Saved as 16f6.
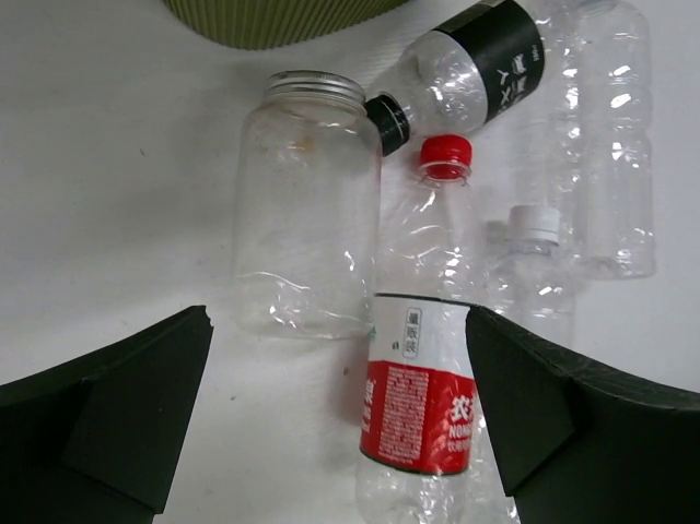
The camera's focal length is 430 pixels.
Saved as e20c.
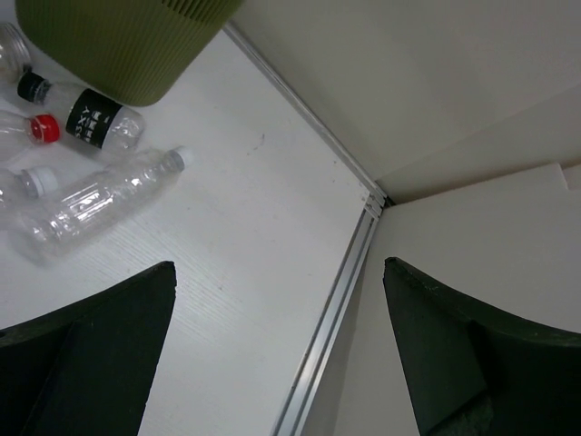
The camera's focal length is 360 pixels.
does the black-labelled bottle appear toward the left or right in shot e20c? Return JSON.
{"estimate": "left"}
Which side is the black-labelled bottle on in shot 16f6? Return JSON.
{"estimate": "right"}
